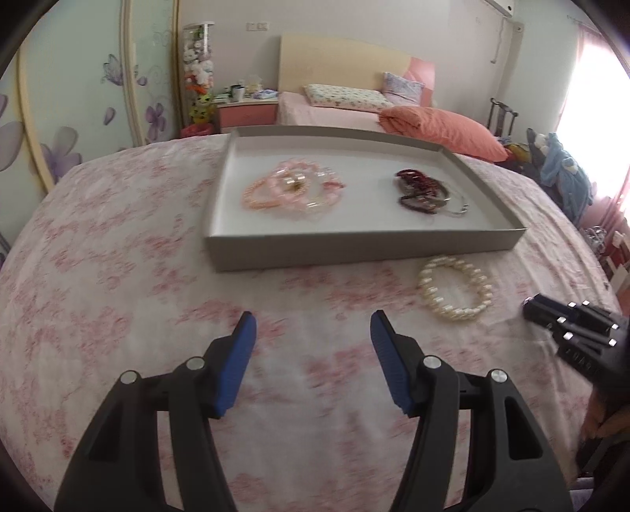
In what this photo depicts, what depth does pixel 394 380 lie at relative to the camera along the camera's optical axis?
3.02 inches

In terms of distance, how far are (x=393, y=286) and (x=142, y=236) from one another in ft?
0.706

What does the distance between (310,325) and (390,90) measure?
224.9 cm

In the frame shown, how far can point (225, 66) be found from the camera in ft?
4.713

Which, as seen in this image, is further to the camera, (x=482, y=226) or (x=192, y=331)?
(x=482, y=226)

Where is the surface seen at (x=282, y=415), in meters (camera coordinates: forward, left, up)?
(0.107, 0.016, -0.083)

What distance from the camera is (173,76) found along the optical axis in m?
1.283

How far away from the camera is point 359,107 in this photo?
1492 millimetres

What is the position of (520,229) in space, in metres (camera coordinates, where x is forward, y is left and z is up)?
(0.192, -0.226, 0.030)

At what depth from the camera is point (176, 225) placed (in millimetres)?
189

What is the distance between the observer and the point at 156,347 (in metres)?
0.119

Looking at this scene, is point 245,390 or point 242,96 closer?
point 245,390

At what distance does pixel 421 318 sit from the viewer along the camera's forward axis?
15.5cm

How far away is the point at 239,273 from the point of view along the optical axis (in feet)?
0.540

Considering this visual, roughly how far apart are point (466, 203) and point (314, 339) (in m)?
0.261

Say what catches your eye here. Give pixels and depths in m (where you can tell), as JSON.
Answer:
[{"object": "dark red bead strand", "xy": [417, 187]}, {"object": "grey tray", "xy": [354, 248], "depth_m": 0.165}, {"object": "white pearl bracelet", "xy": [454, 287]}]

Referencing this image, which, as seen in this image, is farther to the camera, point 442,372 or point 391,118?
point 391,118

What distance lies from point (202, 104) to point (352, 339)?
80.02 inches
